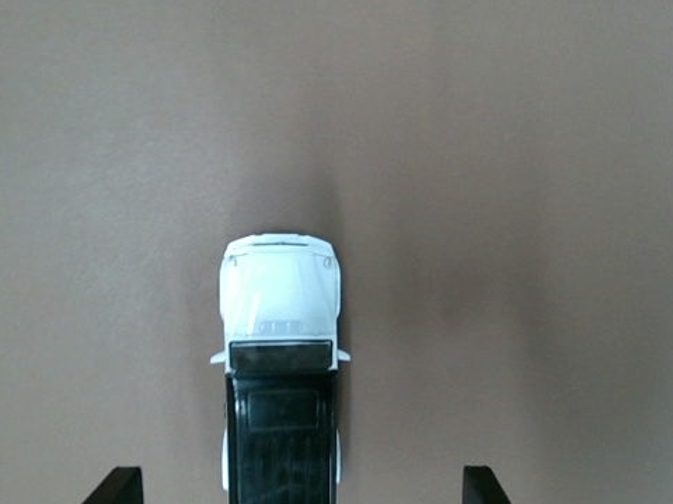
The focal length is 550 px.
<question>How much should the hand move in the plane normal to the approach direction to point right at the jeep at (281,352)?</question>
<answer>It's 1.2cm left and 2.7cm up in the gripper's frame.</answer>
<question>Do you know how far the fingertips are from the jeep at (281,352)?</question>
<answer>The gap is 6.0cm.</answer>
